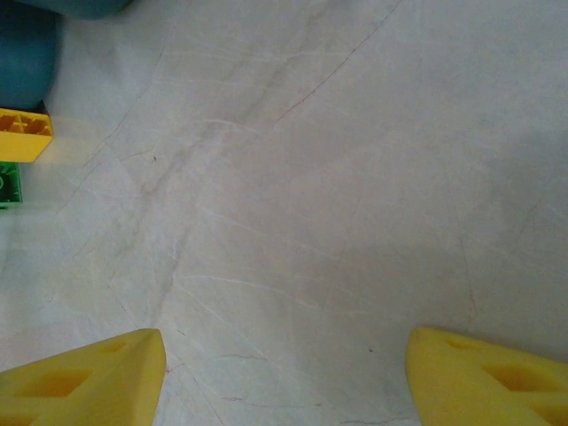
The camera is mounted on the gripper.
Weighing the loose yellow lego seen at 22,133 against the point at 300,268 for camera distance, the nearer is the point at 300,268.
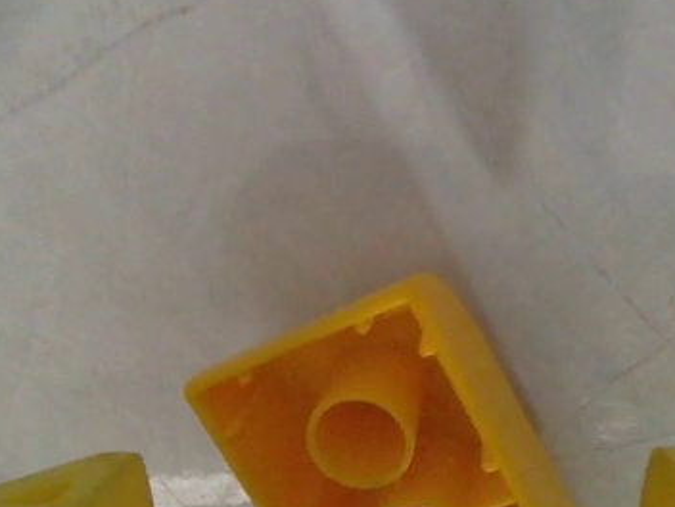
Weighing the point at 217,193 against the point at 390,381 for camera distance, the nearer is the point at 390,381.
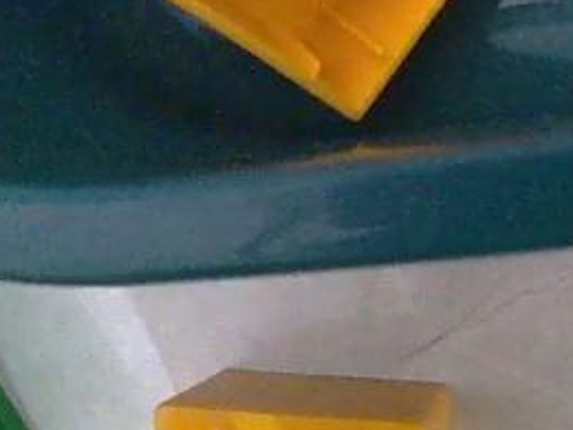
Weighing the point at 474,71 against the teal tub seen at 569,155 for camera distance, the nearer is the teal tub seen at 569,155.
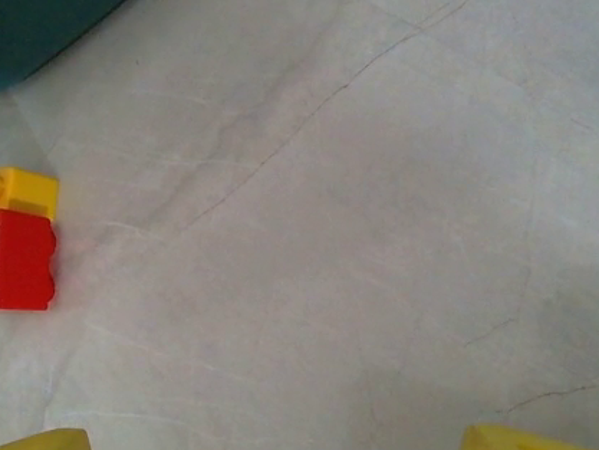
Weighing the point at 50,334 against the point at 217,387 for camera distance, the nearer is the point at 217,387.
